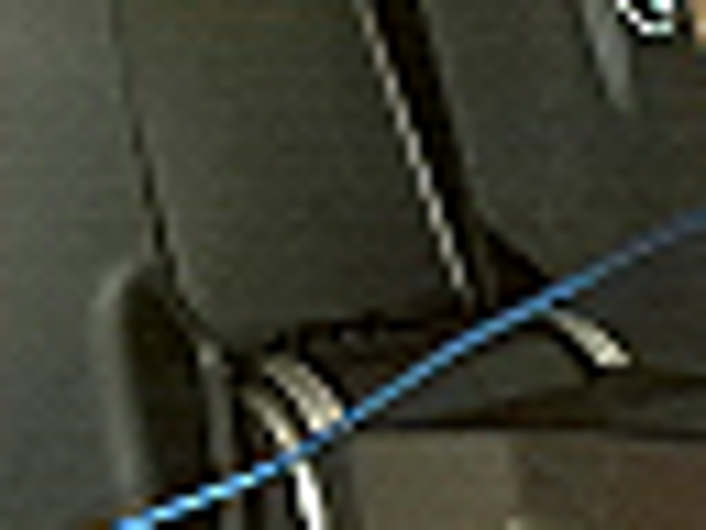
**Question:** Work out how far pixel (93, 138) is from pixel (215, 336). I need it in millimeters.
**Answer:** 115 millimeters

**Question:** depth check: pixel (5, 336) vs pixel (215, 336), which is farther
**Answer:** I think pixel (215, 336).

**Question:** Estimate how far from the lens pixel (501, 71) is. I need it in millimeters.
**Answer:** About 602 millimeters from the camera.

**Question:** Tell me the distance from the camera to pixel (413, 358). I need it in millimeters.
**Answer:** Around 436 millimeters.

**Question:** Give me the depth of pixel (16, 149). I need it in millimeters.
**Answer:** 449 millimeters.

**Question:** Estimate the real-world distance between pixel (93, 403) and pixel (5, 336). I need it in millimeters.
**Answer:** About 49 millimeters, straight-line.

